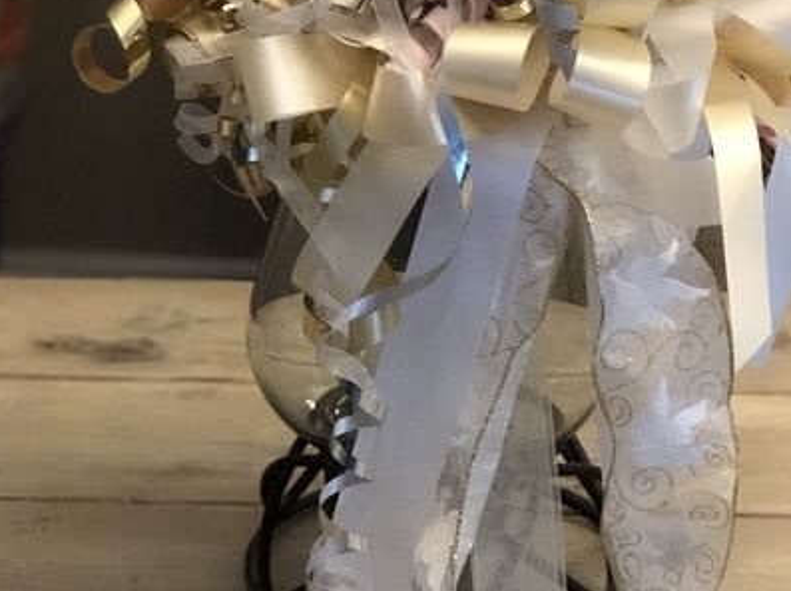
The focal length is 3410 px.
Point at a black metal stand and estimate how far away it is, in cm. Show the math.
Location: (323, 464)
Endpoints: (260, 528), (598, 528)
Size in pixels = 598 - 260 = 338 px
True size: about 16.7 cm
Distance from the camera = focal length * true size / size in pixels = 3410 * 16.7 / 338 = 168.5 cm
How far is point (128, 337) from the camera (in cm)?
194.0
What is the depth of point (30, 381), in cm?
187.8
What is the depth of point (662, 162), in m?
1.46
